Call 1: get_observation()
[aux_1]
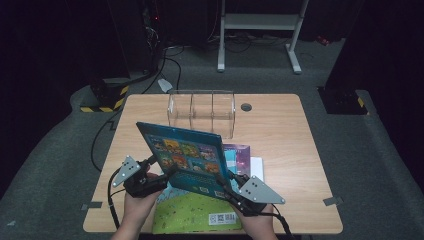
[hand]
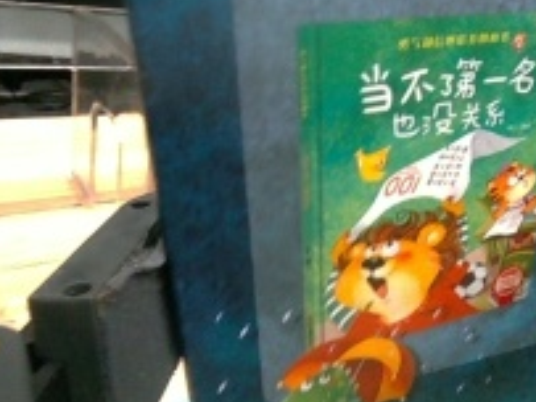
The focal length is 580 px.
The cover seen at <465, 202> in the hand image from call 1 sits 3.3 inches from the camera.
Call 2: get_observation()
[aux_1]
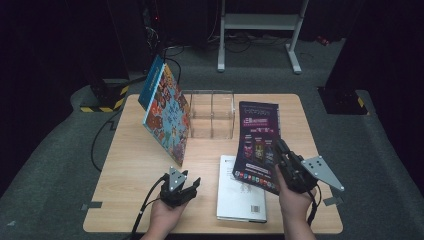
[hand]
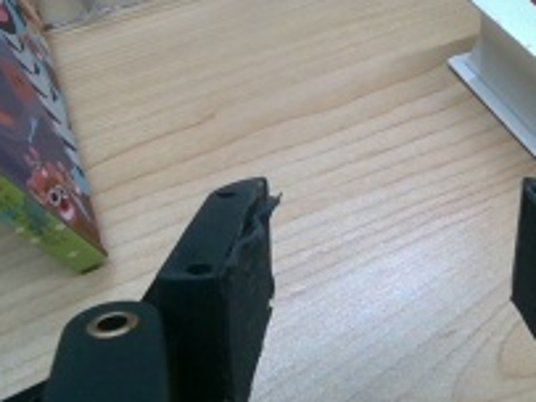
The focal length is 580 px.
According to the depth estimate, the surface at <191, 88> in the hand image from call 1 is 2.7 inches from the camera.
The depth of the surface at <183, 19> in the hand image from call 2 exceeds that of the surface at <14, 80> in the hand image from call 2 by 3.0 inches.
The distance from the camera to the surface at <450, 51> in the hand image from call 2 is 9.1 inches.
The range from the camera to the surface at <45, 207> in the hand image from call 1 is 15.6 inches.
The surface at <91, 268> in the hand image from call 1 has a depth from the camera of 2.9 inches.
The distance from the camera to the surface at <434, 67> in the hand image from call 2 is 8.8 inches.
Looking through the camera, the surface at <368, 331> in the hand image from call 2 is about 6.1 inches away.
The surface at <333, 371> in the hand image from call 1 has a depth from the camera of 3.6 inches.
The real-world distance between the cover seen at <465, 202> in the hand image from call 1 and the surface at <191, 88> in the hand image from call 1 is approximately 1.7 inches.
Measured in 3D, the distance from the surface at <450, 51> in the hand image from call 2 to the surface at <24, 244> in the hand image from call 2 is 6.8 inches.
